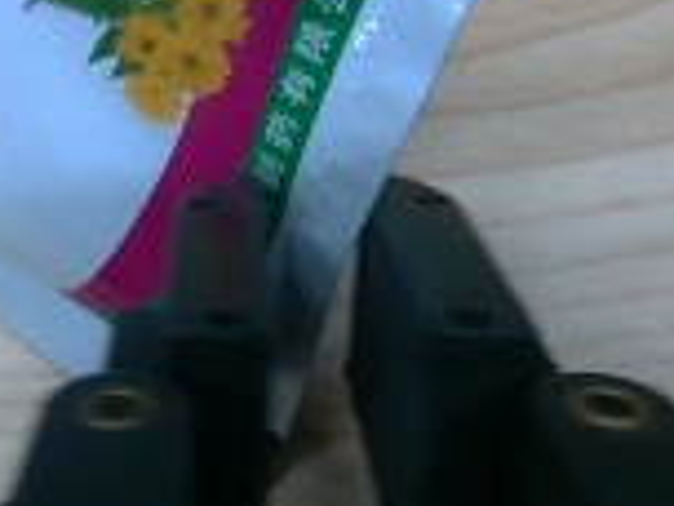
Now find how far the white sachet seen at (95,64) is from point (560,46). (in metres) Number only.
0.077

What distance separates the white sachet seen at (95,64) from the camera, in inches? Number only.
4.1

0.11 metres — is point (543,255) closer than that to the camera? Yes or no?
No.

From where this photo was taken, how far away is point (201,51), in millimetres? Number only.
94

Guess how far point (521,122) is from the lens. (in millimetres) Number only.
144

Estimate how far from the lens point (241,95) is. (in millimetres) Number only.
94

